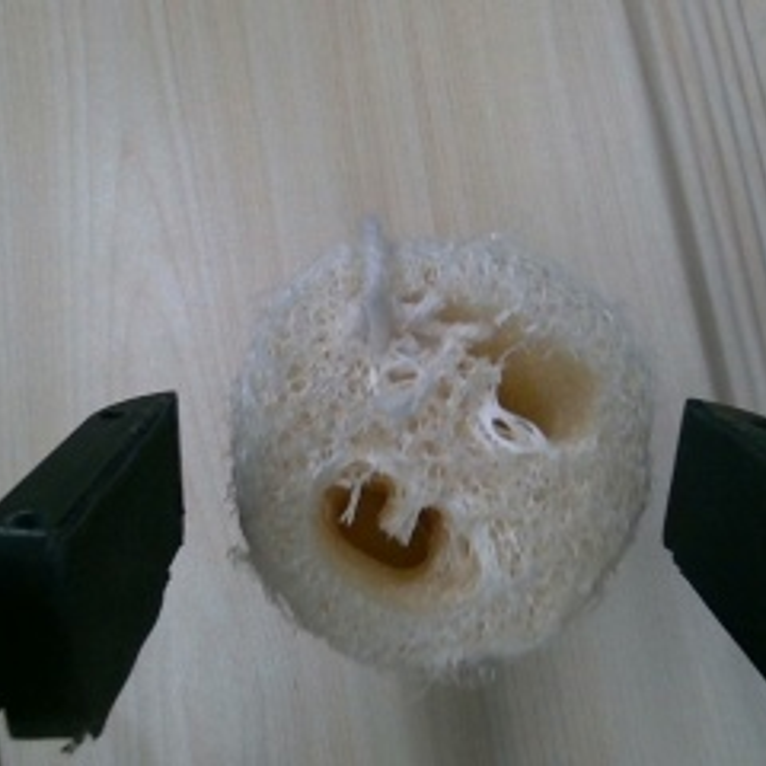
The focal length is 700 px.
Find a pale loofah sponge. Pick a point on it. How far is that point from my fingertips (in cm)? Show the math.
Where the fingertips would meet: at (411, 423), depth ≈ 11.2 cm
Pale loofah sponge: at (438, 406), depth ≈ 9.2 cm
Ahead = object depth − fingertip depth = 9.2 − 11.2 = -2.0 cm
Right of the fingertips ≈ 0.2 cm
Down from the fingertips ≈ -0.3 cm
Straight-line distance = √(ahead² + right² + down²) = √((-2.0)² + 0.2² + (-0.3)²) = 2.0 cm
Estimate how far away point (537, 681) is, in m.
0.16
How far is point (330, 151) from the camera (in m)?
0.18
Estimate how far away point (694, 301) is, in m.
0.17
